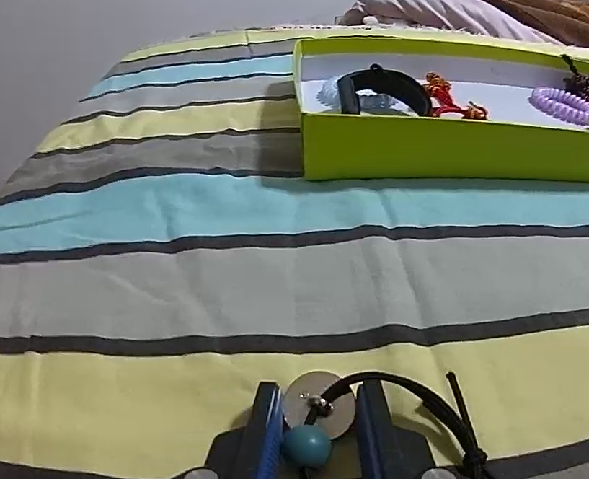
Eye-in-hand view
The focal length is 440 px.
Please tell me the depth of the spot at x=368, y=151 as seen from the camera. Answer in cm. 20.2 cm or so.
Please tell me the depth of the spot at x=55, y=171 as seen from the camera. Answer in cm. 23.7 cm or so.
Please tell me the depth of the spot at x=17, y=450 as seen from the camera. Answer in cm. 10.9 cm or so.
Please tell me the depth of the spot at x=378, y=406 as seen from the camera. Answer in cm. 10.1 cm or so.
